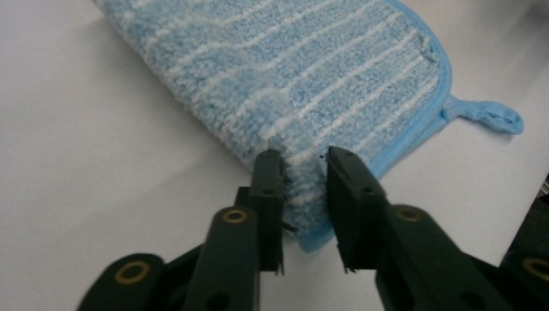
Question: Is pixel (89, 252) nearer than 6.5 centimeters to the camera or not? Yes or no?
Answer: no

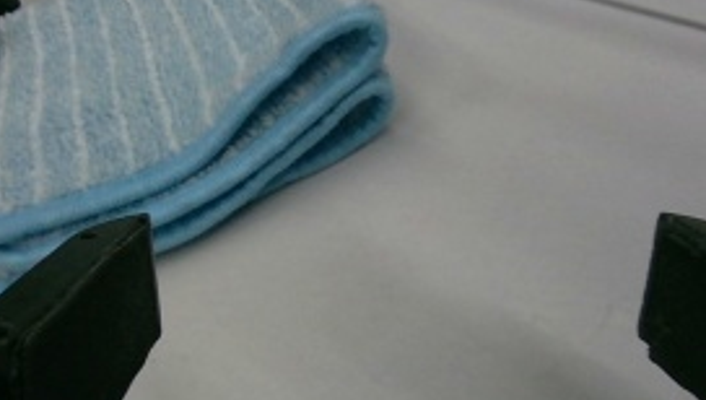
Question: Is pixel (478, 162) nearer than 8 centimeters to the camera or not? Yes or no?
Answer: no

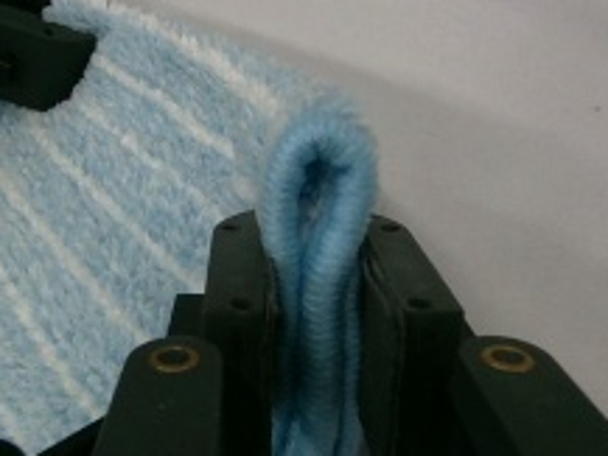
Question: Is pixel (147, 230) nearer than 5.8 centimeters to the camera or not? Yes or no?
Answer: no

